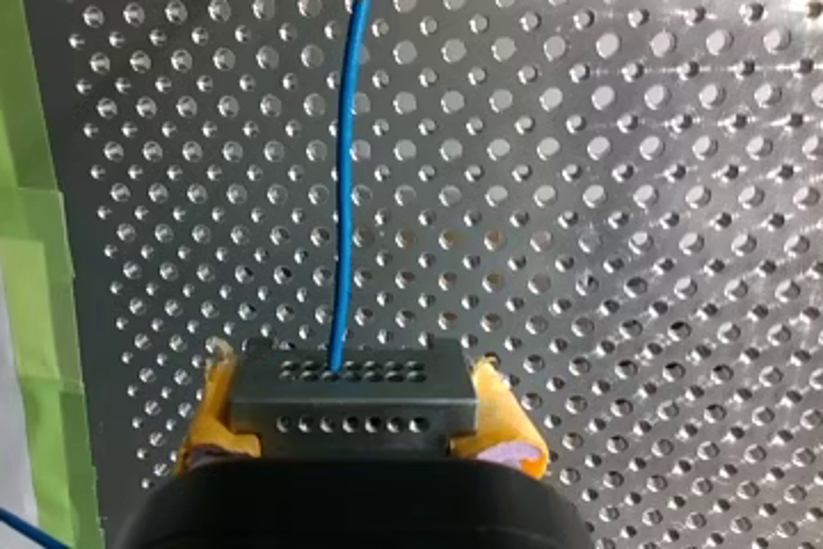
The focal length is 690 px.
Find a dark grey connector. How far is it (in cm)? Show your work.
Position in the image: (350, 403)
Edges: (229, 398), (474, 398)
Size in the image = 474 − 229 = 245 px
Physical size ≈ 4.1 cm
Depth = focal length × physical size ÷ size in the image = 690 × 4.1 ÷ 245 = 11.5 cm
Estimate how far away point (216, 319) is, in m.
0.350
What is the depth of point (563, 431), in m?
0.332
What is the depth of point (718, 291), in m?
0.295
